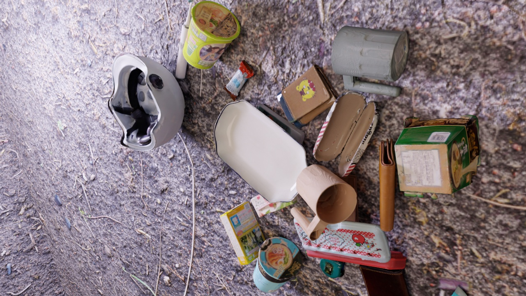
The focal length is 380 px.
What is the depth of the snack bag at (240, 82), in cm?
87.8
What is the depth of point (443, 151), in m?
0.549
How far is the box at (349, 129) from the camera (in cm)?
70.7
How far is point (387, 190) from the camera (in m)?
0.648
